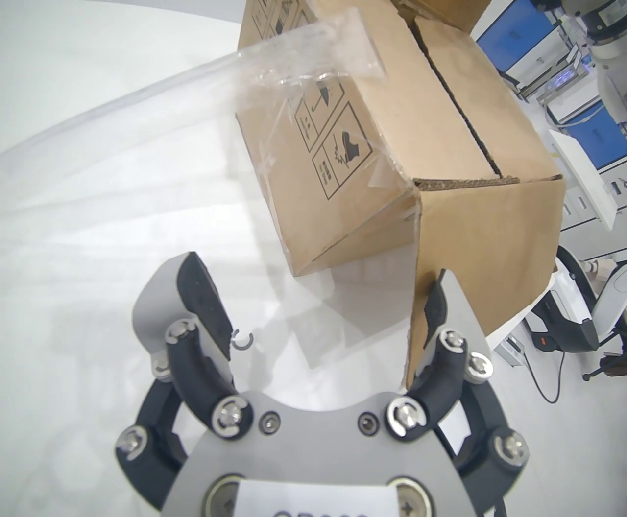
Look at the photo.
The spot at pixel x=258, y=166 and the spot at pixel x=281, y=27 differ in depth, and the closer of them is the spot at pixel x=281, y=27.
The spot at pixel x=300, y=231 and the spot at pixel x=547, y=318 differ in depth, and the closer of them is the spot at pixel x=300, y=231.
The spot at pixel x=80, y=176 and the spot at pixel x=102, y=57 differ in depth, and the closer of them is the spot at pixel x=80, y=176.
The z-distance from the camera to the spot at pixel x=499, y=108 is 9 inches.
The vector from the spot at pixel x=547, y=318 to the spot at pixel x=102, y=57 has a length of 85 inches.
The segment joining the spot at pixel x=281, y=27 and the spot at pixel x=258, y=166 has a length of 5 inches.
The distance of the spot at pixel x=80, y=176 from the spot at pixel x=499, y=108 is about 15 inches.
